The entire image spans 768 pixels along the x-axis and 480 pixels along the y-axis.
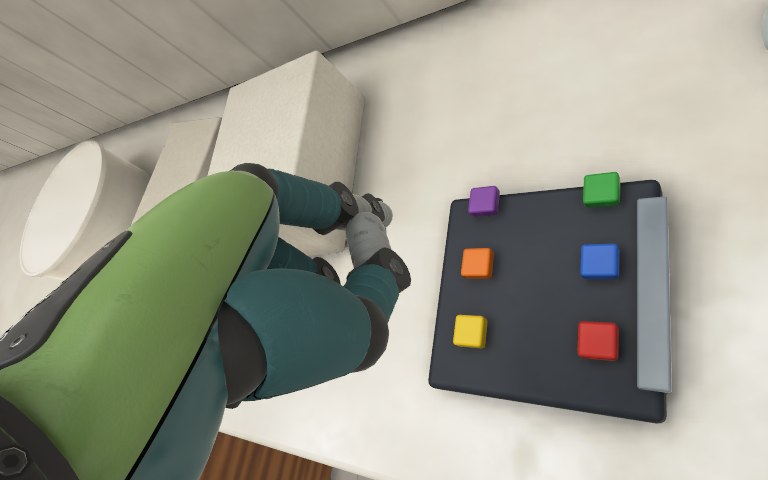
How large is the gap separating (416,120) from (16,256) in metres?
1.15

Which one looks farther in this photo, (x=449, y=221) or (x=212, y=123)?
(x=212, y=123)

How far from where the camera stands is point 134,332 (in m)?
0.08

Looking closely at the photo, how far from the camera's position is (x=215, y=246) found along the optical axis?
0.334 feet

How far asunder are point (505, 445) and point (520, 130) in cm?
29.5

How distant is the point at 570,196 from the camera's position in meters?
0.39

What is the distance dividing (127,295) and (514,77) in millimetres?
491

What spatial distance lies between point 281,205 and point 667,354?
29.0 cm

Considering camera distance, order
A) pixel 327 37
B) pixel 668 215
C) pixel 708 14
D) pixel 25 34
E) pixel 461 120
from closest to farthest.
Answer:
pixel 668 215 < pixel 708 14 < pixel 461 120 < pixel 327 37 < pixel 25 34

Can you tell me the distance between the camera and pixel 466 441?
0.40m

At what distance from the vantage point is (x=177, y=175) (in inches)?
26.62

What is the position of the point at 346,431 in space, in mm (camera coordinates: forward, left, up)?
(468, 37, -191)

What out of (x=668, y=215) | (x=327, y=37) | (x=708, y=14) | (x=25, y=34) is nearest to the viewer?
(x=668, y=215)

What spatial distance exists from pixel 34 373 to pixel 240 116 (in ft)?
1.86

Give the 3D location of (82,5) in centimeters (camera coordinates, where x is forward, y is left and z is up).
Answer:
(68.7, 44.1, 34.3)

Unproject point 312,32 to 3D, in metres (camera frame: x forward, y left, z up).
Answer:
(0.663, 0.101, 0.293)

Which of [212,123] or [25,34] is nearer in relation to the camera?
[212,123]

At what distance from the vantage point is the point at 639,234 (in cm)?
34.7

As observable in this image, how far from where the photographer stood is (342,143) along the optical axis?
570mm

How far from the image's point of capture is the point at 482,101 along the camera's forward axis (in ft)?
1.68

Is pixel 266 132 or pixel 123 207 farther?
pixel 123 207

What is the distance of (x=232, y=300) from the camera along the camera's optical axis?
0.316 feet

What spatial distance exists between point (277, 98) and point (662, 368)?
0.47 metres
